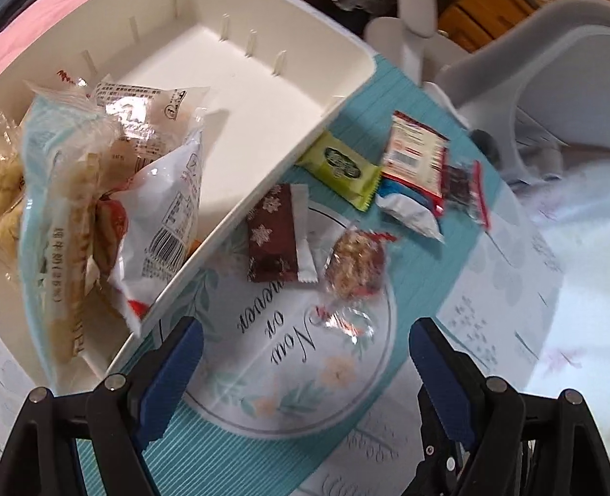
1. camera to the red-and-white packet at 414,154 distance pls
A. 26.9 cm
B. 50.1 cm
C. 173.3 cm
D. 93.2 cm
A
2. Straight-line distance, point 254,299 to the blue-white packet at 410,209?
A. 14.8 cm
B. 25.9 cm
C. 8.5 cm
A
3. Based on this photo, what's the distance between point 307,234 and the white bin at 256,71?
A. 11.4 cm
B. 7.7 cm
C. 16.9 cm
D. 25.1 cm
C
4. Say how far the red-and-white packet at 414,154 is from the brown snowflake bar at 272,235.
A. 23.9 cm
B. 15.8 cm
B
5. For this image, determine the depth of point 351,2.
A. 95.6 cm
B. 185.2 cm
A
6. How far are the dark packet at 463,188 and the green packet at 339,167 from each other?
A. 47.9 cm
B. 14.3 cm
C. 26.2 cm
B
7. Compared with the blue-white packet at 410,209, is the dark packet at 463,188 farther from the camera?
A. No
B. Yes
B
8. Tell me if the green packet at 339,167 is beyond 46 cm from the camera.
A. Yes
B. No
B
